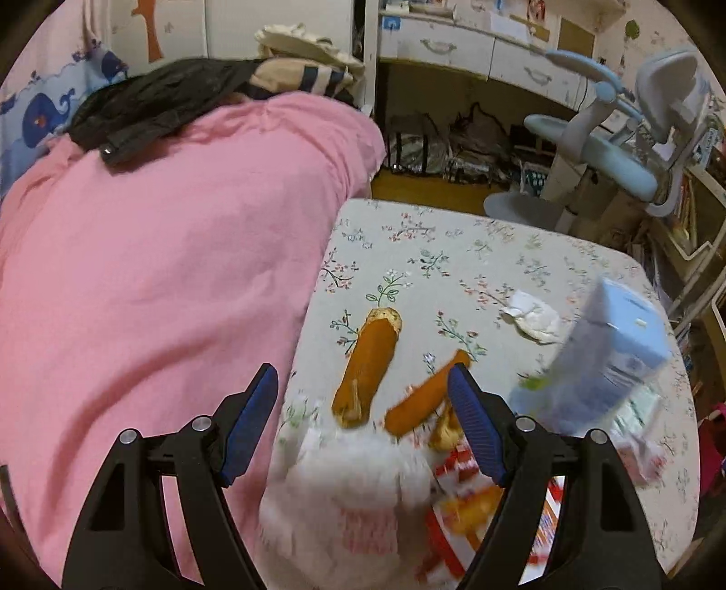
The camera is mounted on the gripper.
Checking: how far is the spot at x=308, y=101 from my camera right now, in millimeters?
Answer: 423 mm
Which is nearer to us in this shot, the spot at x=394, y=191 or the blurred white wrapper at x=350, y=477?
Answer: the blurred white wrapper at x=350, y=477
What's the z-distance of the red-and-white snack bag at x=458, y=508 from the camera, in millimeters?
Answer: 114 mm
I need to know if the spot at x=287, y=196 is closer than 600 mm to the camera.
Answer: yes
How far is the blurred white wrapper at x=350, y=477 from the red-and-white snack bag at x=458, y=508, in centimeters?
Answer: 6.5 cm
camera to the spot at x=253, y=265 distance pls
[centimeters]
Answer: 22.3 cm
